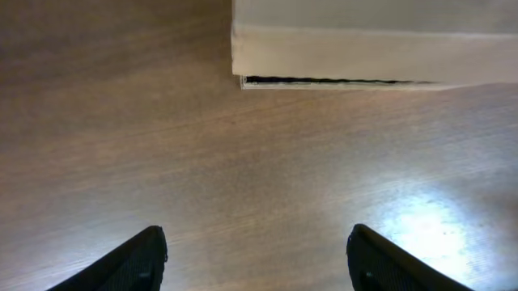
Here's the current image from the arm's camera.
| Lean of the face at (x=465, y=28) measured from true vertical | 77° |
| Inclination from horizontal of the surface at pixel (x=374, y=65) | 71° |
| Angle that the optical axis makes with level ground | 84° |
